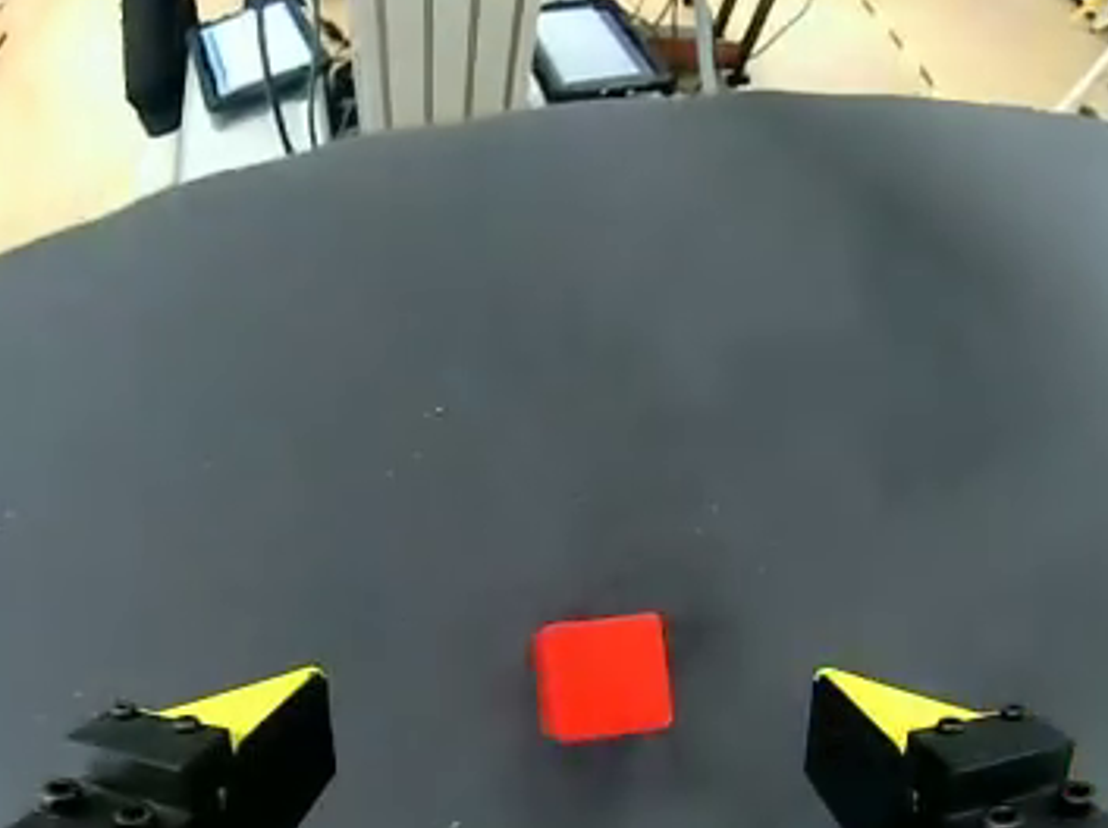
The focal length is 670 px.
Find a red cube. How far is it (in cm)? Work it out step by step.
Position in the image: (607, 688)
Edge pixels: (537, 685), (668, 671)
Size in pixels = sqrt((668 - 537)^2 + (685 - 671)^2) = 132 px
Real size ≈ 3.4 cm
Depth = focal length * real size / size in pixels = 670 * 3.4 / 132 = 17.3 cm
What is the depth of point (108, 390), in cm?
18.9
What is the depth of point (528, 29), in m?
0.514
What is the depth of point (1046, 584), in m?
0.230
